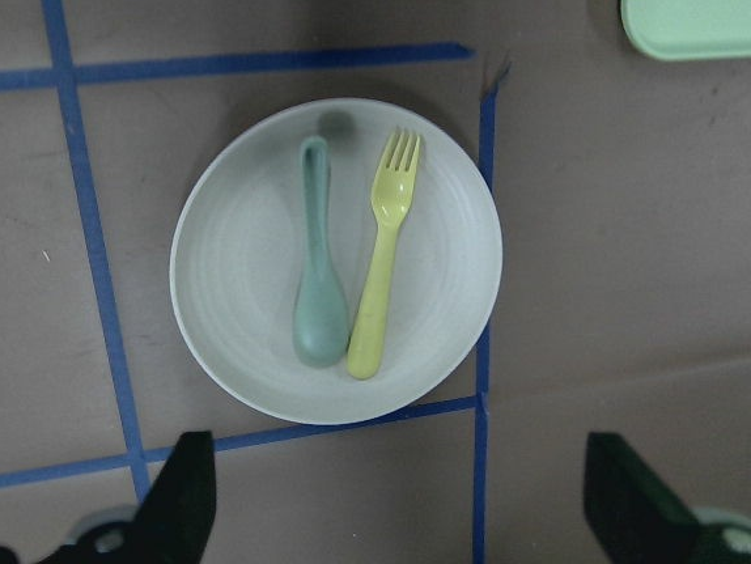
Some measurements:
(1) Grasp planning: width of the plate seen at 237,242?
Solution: Maybe 0.203 meters.
